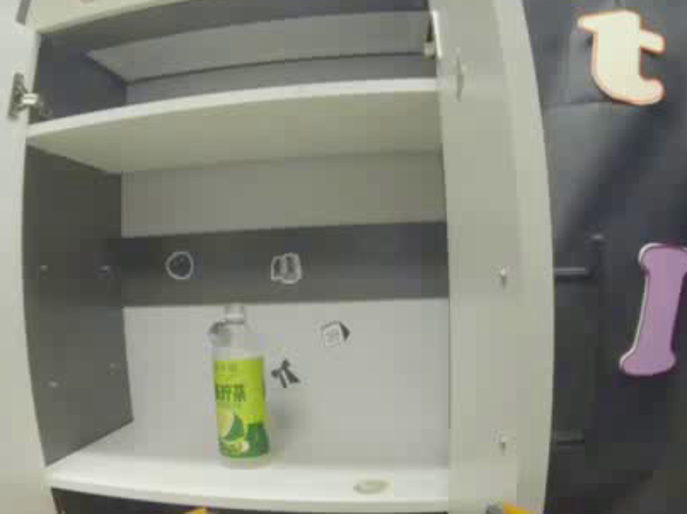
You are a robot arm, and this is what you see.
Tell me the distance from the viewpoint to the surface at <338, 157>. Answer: Roughly 71.3 cm
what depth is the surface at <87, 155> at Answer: Roughly 63.5 cm
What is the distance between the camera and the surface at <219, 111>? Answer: Roughly 53.4 cm
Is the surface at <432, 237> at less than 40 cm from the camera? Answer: No
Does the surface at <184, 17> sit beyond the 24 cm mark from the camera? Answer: Yes
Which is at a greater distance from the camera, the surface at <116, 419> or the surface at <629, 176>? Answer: The surface at <629, 176>
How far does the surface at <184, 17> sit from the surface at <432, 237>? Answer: Roughly 44.4 cm
